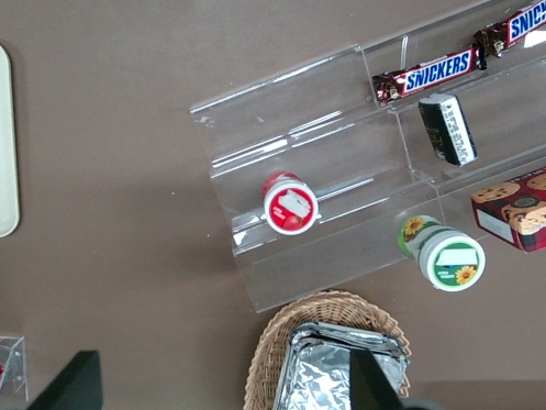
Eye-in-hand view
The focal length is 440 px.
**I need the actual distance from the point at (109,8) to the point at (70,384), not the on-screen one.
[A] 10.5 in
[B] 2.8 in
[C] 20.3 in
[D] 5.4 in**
[C] 20.3 in

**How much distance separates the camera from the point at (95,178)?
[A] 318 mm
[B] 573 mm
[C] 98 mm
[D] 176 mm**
[B] 573 mm

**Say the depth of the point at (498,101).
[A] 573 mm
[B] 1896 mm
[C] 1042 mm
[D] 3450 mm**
[A] 573 mm

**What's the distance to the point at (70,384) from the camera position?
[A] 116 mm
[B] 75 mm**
[A] 116 mm

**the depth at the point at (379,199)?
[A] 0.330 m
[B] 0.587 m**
[B] 0.587 m

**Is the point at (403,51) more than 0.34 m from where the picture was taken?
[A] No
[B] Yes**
[B] Yes

